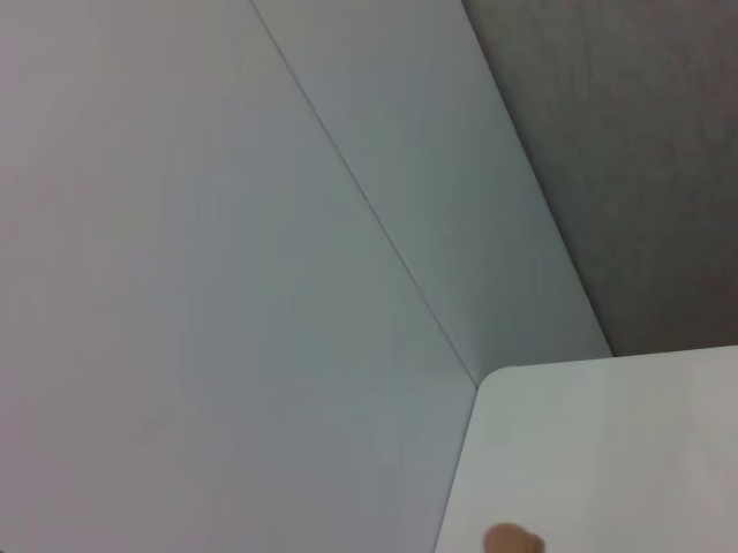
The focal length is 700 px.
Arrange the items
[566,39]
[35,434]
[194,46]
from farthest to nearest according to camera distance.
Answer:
1. [566,39]
2. [194,46]
3. [35,434]

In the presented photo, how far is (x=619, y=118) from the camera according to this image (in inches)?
35.50

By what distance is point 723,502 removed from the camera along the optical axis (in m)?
0.52

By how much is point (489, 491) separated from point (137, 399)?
0.36m

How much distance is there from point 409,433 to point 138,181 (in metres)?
0.33

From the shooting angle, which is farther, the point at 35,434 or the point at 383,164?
the point at 383,164

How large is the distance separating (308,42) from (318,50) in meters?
0.01

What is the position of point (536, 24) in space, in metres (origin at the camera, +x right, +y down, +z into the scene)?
(0.212, -0.309, 0.855)

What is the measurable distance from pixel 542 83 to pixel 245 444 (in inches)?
25.60

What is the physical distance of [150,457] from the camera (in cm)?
39.4

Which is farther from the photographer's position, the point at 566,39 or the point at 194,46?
the point at 566,39

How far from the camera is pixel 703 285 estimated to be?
1038 millimetres

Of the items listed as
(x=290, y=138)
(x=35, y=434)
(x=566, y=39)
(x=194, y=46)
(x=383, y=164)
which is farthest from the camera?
(x=566, y=39)

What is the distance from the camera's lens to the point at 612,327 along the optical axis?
1.15 m

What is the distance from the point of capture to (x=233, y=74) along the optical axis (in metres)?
0.50

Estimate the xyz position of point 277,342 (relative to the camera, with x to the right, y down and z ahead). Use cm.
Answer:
(-5.9, 4.4, 49.5)

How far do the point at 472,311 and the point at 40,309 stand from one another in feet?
1.62

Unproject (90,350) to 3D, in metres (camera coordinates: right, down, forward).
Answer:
(-0.143, 0.037, 0.374)

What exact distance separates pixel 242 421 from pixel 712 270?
31.97 inches

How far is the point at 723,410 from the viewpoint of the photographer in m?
0.58

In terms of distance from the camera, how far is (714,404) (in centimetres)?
58.7

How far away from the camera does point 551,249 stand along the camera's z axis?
100.2 cm

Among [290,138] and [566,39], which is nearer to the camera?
[290,138]
